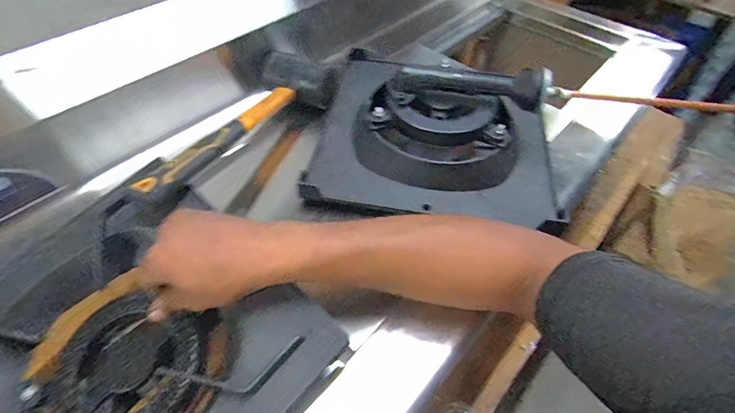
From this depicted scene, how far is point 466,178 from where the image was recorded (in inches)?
17.76

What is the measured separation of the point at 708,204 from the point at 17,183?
5.463 ft

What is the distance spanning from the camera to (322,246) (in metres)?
0.301

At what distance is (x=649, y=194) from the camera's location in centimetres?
119.6

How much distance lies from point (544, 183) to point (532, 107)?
0.093 metres

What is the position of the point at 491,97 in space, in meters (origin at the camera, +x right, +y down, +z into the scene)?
(0.151, -0.132, 0.466)

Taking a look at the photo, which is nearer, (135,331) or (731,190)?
(135,331)

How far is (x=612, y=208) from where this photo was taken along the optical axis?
2.815 feet

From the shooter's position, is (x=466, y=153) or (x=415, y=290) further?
(x=466, y=153)

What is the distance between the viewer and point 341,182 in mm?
465

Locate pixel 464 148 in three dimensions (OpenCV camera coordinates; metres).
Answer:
(0.114, -0.068, 0.450)

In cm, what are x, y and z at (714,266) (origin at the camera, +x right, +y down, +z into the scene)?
(126.0, 21.6, 139.1)

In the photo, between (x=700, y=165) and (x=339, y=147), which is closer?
(x=339, y=147)

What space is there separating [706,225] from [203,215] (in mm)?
1579

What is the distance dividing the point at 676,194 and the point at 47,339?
4.976 feet

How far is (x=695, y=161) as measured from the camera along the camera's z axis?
128.3 cm

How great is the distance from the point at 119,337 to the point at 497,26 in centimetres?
97.0

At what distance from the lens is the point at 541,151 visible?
488 millimetres

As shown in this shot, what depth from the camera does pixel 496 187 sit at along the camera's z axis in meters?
0.455

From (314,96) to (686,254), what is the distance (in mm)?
1492

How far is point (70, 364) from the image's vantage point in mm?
352

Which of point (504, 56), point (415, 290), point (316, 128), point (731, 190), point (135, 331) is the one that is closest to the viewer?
point (415, 290)

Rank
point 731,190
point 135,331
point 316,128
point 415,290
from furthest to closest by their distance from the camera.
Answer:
point 731,190
point 316,128
point 135,331
point 415,290
